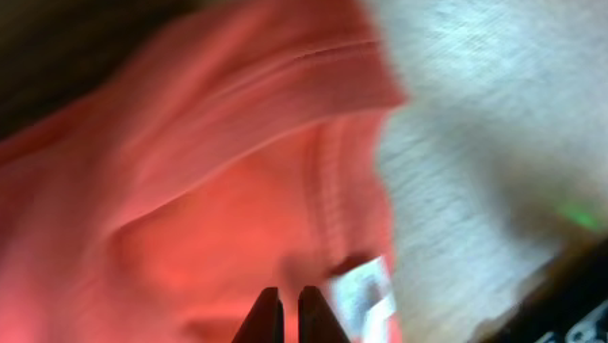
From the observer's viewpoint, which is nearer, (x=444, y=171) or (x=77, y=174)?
(x=77, y=174)

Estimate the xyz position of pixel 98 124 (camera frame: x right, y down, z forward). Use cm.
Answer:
(-7.4, -1.7, 15.5)

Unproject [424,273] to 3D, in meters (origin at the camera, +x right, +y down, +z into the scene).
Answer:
(0.077, 0.064, 0.283)

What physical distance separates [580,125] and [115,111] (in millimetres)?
278

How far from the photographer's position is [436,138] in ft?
0.799

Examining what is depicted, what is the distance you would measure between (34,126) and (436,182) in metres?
0.203

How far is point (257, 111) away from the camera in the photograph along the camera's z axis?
0.517ft

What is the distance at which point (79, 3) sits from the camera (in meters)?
0.155

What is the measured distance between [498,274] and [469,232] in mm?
55

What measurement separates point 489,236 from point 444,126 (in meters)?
0.096

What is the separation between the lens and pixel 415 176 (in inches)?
9.79

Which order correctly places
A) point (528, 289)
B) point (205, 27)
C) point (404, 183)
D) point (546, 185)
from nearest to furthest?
1. point (205, 27)
2. point (404, 183)
3. point (546, 185)
4. point (528, 289)

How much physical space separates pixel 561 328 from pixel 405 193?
0.645 ft

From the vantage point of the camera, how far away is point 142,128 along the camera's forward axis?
0.496 feet

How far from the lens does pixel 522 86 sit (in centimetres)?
25.1

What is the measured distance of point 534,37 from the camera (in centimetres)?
24.0

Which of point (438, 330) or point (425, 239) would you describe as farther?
point (438, 330)

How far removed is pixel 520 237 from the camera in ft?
1.006

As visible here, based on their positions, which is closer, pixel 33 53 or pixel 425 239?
pixel 33 53

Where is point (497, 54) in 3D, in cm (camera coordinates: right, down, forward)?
(10.4, -6.3, 23.6)

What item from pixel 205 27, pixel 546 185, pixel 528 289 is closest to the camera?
pixel 205 27

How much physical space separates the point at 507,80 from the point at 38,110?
0.759 ft

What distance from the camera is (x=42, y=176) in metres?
0.154
